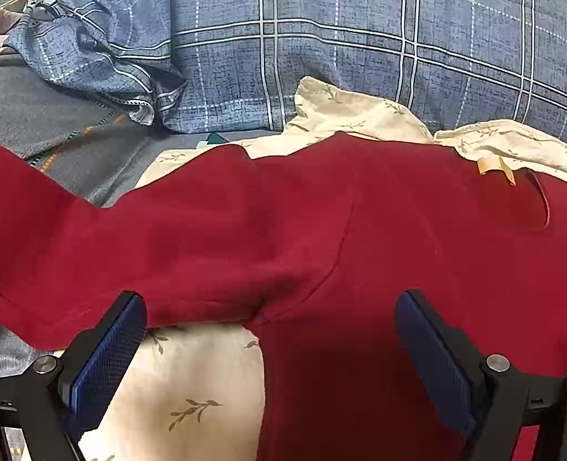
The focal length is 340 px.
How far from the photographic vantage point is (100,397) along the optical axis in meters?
0.074

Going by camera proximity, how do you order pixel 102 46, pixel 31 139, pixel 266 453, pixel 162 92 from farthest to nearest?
1. pixel 162 92
2. pixel 102 46
3. pixel 31 139
4. pixel 266 453

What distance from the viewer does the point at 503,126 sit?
0.312 metres

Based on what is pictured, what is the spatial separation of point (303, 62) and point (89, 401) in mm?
331

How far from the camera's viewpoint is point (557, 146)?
12.08 inches

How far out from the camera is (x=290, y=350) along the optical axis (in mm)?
156

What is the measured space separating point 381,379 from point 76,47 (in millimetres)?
363

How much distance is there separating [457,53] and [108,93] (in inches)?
14.29

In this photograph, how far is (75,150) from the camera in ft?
0.832

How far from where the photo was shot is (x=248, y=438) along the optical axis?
0.132 meters

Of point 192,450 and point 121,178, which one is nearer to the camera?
point 192,450

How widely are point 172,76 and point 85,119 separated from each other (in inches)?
4.41

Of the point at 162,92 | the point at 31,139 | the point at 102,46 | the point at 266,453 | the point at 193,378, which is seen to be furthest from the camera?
the point at 162,92

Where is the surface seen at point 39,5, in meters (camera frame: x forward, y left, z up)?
(0.245, 0.271, 0.242)

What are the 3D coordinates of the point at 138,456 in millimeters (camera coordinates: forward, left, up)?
(126, 66, -110)

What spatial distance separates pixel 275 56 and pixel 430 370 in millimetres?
317

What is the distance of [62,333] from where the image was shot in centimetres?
15.7

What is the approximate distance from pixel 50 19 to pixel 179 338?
0.353 metres

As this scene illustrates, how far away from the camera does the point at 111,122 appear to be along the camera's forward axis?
0.292m

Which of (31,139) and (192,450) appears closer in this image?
(192,450)

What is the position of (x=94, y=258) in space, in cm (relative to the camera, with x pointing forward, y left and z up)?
(18.6, 11.4, -1.9)

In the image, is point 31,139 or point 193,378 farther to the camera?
point 31,139

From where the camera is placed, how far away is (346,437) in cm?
12.6
